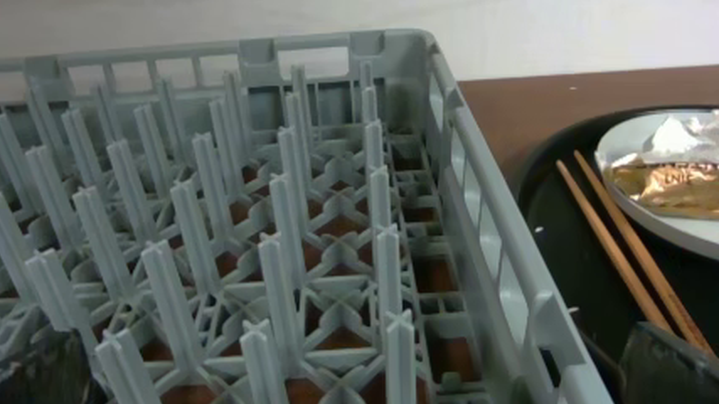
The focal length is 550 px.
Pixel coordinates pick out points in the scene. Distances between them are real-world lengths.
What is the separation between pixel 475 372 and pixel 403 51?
0.28 metres

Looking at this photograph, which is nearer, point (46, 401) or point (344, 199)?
point (46, 401)

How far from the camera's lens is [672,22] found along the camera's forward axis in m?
0.58

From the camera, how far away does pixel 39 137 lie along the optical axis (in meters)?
0.48

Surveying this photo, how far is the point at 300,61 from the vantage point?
1.523 feet

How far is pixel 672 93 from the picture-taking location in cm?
55.3

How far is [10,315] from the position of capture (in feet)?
1.07

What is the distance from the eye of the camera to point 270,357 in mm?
213

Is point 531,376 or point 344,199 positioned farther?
point 344,199

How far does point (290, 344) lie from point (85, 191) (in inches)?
5.36

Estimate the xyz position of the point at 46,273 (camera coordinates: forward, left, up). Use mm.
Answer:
(251, 143, -32)

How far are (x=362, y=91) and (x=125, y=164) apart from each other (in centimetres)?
19.5

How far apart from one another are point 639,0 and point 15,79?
2.072ft

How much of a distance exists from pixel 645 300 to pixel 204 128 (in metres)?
0.37

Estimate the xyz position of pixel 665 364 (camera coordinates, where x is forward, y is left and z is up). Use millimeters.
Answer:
(84, -46, -25)

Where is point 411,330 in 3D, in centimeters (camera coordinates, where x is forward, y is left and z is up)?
(20.5, -1.9, -4.7)

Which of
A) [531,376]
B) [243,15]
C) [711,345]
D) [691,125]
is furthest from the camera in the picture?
[243,15]

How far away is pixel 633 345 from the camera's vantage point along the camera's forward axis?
94 millimetres

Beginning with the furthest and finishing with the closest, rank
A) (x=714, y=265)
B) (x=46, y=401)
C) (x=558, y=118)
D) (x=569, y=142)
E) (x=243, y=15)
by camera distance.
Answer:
(x=243, y=15), (x=558, y=118), (x=569, y=142), (x=714, y=265), (x=46, y=401)

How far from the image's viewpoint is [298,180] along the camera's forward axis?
39.6 centimetres

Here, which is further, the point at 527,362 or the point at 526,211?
the point at 526,211

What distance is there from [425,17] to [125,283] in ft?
1.33

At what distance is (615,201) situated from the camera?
38.4 cm
